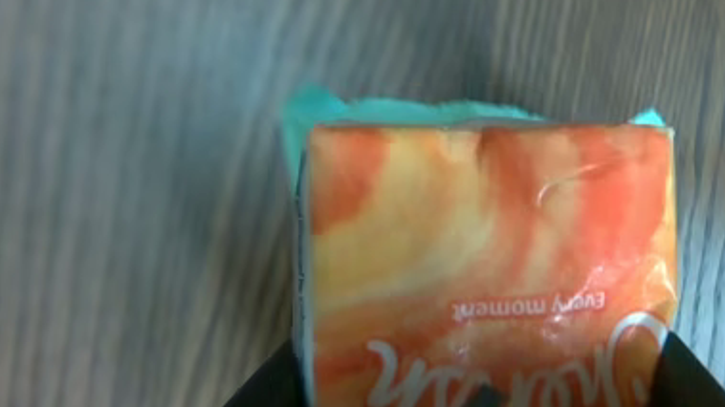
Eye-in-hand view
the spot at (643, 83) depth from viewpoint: 217 mm
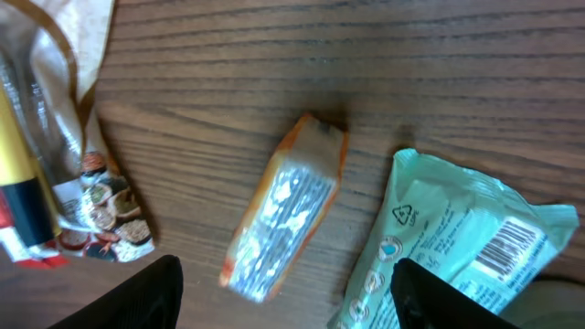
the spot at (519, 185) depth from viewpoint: 135 mm
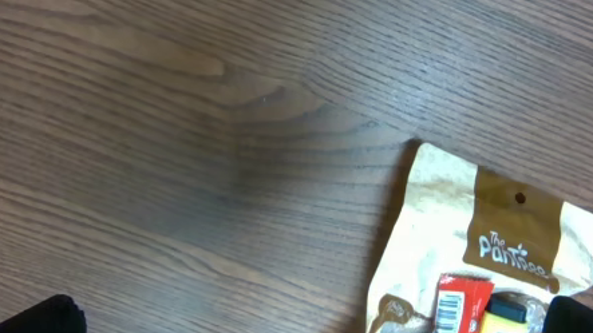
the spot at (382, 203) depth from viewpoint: 290 mm
